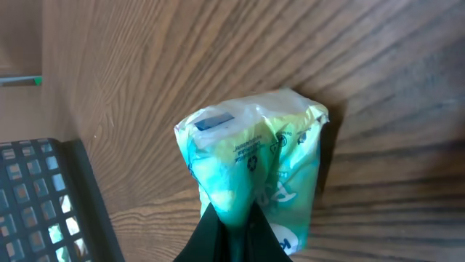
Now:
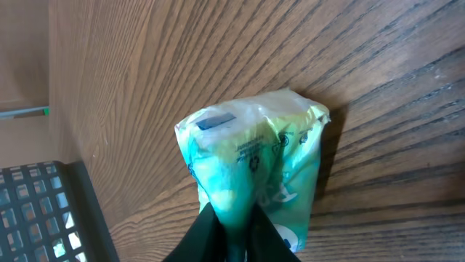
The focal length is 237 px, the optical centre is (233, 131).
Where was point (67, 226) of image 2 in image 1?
[64, 210]
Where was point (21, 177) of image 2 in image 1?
[13, 155]
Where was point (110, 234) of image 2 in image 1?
[111, 220]
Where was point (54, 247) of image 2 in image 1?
[50, 232]
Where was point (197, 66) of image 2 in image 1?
[262, 43]
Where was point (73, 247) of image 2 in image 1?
[71, 233]
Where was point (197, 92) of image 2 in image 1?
[255, 77]
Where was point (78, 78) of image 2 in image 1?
[79, 47]
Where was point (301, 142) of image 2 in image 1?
moved
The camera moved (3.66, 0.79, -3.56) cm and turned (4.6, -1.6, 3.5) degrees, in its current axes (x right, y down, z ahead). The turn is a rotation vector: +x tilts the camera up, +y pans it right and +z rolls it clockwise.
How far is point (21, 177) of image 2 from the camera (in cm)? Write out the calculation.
In image 1: (13, 155)
Lens distortion: small
Without the rotation = (13, 155) rotated by (-4.6, 1.6, -3.5) degrees = (25, 187)
Parallax in y = 187 - 177 = 10 px
Pixels from centre = 187 - 131 = 56 px
Depth = (focal length × move down - pixels from centre × move ahead) / parallax = (237 × 0.79 - 56 × (-3.56)) / 10 = (187.23 - (-199.36)) / 10 = 386.59 / 10 = 38.7 cm
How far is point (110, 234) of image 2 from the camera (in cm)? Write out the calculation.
In image 1: (111, 220)
Lens distortion: small
Without the rotation = (111, 220) rotated by (-4.6, 1.6, -3.5) degrees = (121, 248)
Parallax in y = 248 - 234 = 14 px
Pixels from centre = 248 - 131 = 117 px
Depth = (focal length × move down - pixels from centre × move ahead) / parallax = (237 × 0.79 - 117 × (-3.56)) / 14 = (187.23 - (-416.52)) / 14 = 603.75 / 14 = 43.1 cm
